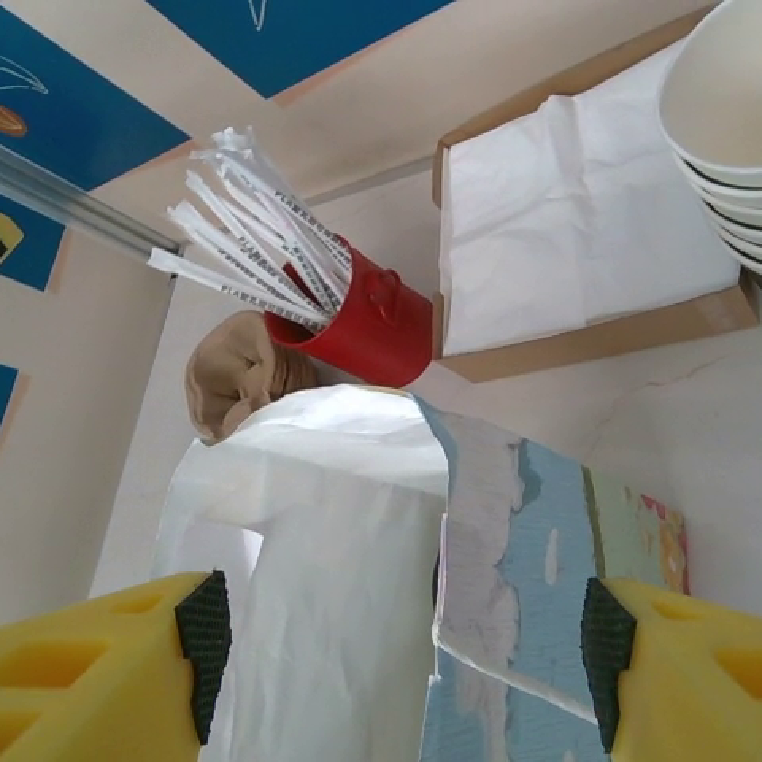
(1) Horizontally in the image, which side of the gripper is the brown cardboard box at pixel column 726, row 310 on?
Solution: right
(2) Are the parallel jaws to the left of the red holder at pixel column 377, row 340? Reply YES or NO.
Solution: NO
